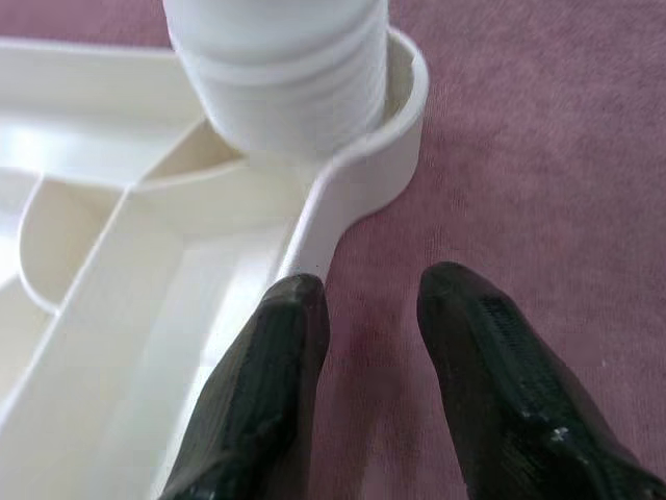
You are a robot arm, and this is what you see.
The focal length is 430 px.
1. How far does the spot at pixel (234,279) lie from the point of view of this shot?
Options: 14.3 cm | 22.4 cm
14.3 cm
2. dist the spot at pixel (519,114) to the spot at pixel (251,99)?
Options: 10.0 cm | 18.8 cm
10.0 cm
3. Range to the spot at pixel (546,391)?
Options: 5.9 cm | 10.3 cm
5.9 cm
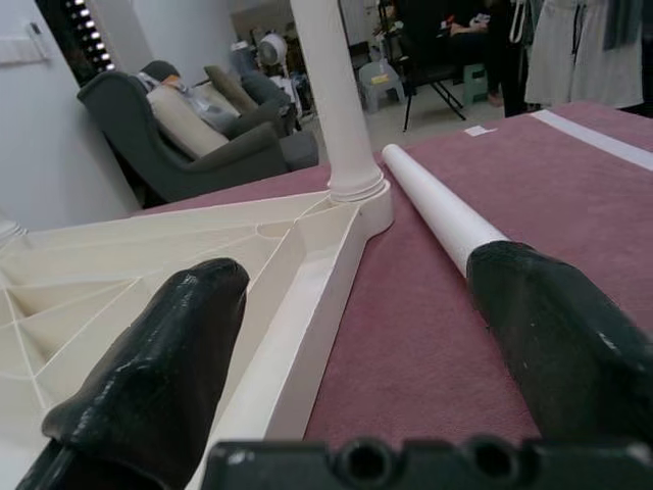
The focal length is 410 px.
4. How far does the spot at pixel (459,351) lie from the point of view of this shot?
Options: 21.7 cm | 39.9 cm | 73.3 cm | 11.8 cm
21.7 cm
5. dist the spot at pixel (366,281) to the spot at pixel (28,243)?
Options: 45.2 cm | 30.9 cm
45.2 cm
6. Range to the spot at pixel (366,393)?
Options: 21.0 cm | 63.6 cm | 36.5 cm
21.0 cm
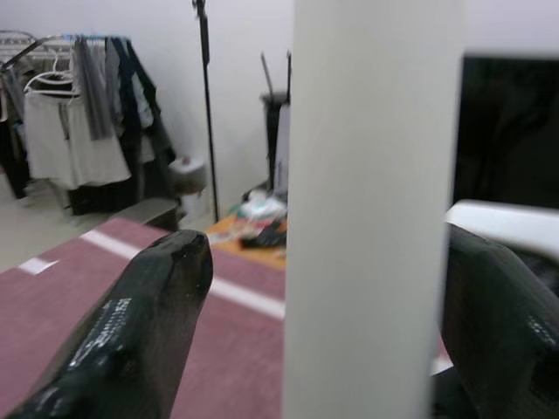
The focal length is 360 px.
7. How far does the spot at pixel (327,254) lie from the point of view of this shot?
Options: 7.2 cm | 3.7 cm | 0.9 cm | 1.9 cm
7.2 cm
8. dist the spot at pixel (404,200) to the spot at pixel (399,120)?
1.4 cm
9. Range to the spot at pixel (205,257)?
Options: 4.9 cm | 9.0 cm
9.0 cm
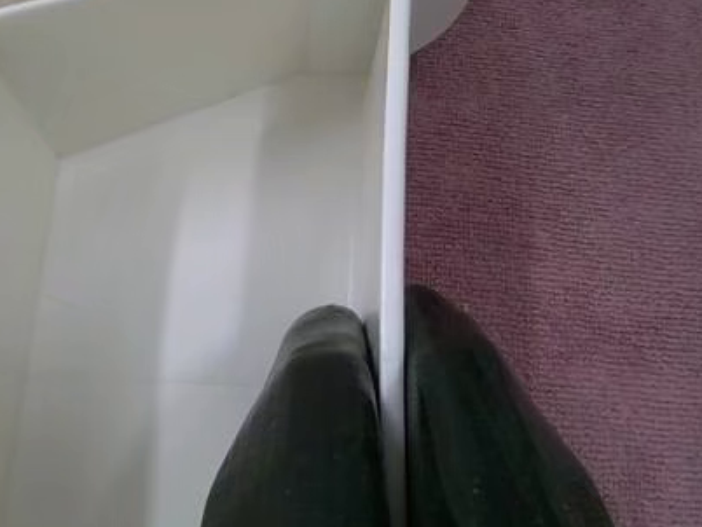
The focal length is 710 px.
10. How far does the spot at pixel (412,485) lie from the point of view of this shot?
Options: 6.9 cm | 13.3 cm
6.9 cm
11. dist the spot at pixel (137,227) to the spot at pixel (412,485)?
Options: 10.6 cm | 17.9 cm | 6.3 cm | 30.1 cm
10.6 cm
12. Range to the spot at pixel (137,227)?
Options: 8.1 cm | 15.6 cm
15.6 cm
